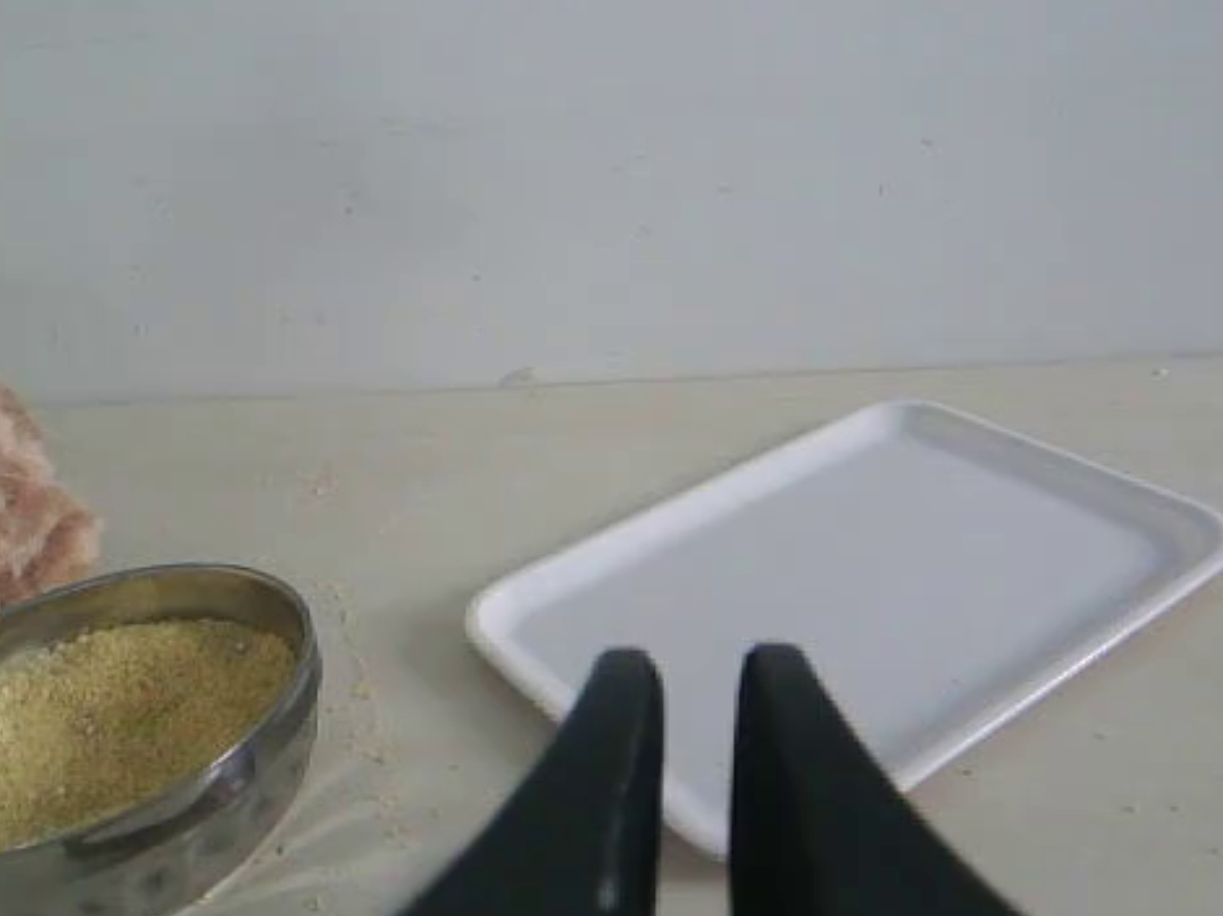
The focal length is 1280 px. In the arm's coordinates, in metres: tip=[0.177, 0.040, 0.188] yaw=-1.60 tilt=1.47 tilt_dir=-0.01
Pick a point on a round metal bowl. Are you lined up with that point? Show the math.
Round metal bowl: at (107, 878)
Going straight down, the gripper lands: below the picture
Gap right in the picture ≈ -0.180 m
Gap up in the picture ≈ 0.160 m
Picture right, in the arm's axes = (cos(yaw), sin(yaw)) = (cos(-1.60), sin(-1.60)) = (-0.029, -1.000)
Picture up, in the arm's axes = (-sin(yaw), cos(yaw)) = (1.000, -0.029)
Move = gap right × picture right + gap up × picture up = -0.180 × (-0.029, -1.000) + 0.160 × (1.000, -0.029) = (0.165, 0.175) m
New position = tip + move = (0.177, 0.040) + (0.165, 0.175) = (0.342, 0.215) m
Length of the move = √(0.165² + 0.175²) = 0.241 m
Lined up (within 0.02 m)? 0.241 ≥ 0.02, so no
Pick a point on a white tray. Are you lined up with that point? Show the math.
White tray: at (953, 565)
Going straight down, the gripper lands: below the picture
Gap right in the picture ≈ 0.076 m
Gap up in the picture ≈ 0.336 m
Picture right, in the arm's axes = (cos(yaw), sin(yaw)) = (cos(-1.60), sin(-1.60)) = (-0.029, -1.000)
Picture up, in the arm's axes = (-sin(yaw), cos(yaw)) = (1.000, -0.029)
Move = gap right × picture right + gap up × picture up = 0.076 × (-0.029, -1.000) + 0.336 × (1.000, -0.029) = (0.334, -0.086) m
New position = tip + move = (0.177, 0.040) + (0.334, -0.086) = (0.511, -0.046) m
Length of the move = √(0.334² + (-0.086)²) = 0.345 m
Lined up (within 0.02 m)? 0.345 ≥ 0.02, so no
